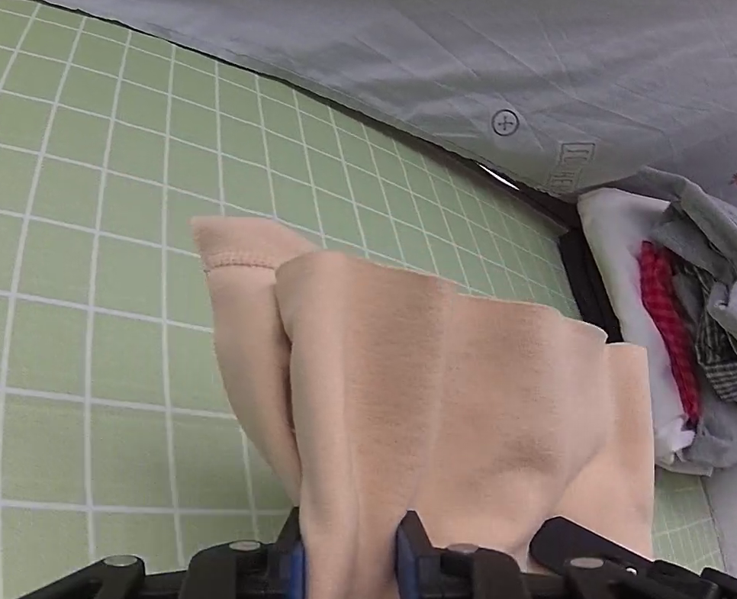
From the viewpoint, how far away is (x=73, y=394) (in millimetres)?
213

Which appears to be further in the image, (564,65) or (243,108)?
(564,65)

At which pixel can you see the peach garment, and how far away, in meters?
(434,368), 0.145 meters

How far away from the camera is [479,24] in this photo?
0.463 meters

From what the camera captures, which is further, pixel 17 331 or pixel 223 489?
pixel 223 489

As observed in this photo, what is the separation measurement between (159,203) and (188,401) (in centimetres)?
12.0

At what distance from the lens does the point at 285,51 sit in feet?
1.457

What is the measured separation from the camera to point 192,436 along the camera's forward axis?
24.0 centimetres

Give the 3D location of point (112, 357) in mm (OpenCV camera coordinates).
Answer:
(-113, 23, 234)

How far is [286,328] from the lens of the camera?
0.135 meters

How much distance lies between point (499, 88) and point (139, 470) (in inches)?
18.01

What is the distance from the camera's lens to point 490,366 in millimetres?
155

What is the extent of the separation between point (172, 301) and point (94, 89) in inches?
6.42

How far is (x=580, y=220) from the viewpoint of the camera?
0.692 metres

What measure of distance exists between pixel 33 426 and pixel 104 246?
0.103m

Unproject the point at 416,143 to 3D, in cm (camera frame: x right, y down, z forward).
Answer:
(5.0, -16.3, 57.5)

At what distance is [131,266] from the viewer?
26.8 centimetres

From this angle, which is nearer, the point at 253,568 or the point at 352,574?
the point at 253,568
